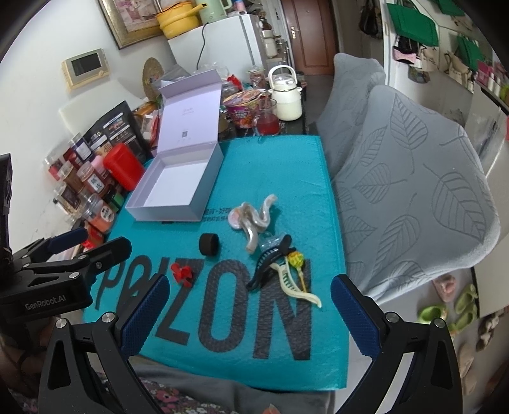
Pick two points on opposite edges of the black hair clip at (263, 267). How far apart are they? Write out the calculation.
True size ≈ 11.4 cm
Endpoints: (246, 287), (291, 238)
Size in pixels = √((291 - 246)² + (287 - 238)²) = 67 px
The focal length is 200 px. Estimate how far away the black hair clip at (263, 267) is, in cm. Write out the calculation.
Depth = focal length · true size / size in pixels = 200 · 11.4 / 67 = 34.0 cm
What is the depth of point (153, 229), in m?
0.457
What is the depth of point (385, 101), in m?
0.319
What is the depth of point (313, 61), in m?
2.756
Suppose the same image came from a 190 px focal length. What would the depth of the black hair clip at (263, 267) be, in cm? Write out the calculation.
Depth = focal length · true size / size in pixels = 190 · 11.4 / 67 = 32.3 cm
